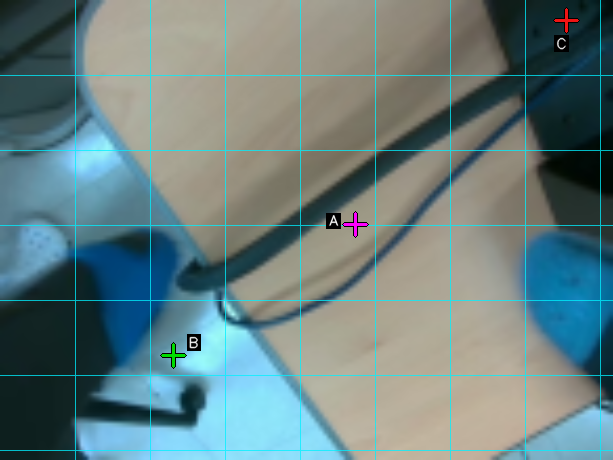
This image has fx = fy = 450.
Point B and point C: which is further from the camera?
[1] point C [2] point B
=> 2
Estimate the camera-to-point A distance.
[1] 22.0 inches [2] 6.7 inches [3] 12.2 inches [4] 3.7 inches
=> 3
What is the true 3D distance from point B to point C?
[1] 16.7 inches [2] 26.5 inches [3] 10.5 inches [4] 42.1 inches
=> 4
